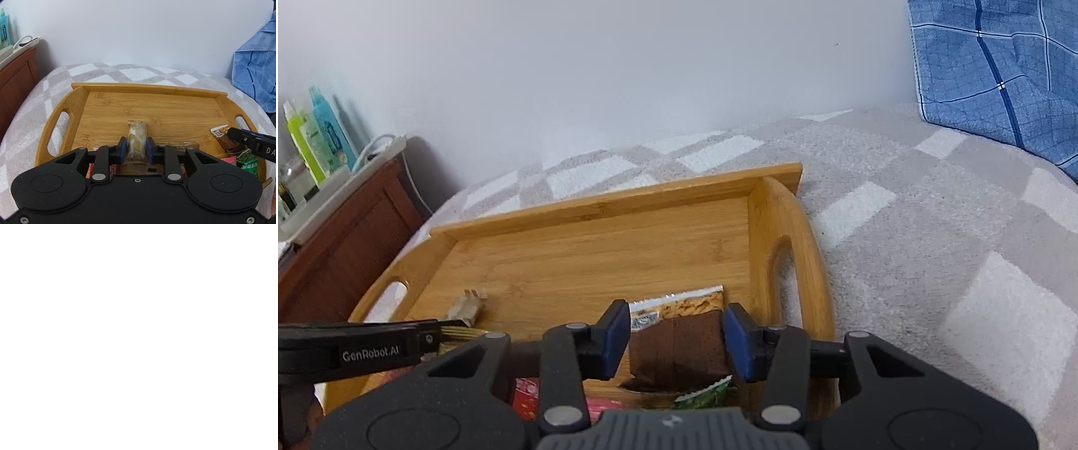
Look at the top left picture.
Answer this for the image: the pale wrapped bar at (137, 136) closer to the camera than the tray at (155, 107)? yep
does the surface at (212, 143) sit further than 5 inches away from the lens yep
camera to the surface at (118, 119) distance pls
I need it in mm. 213 millimetres
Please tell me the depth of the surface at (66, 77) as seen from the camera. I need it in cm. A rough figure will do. 33 centimetres
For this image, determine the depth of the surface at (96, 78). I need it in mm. 327 millimetres
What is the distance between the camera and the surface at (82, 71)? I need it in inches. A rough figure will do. 14 inches
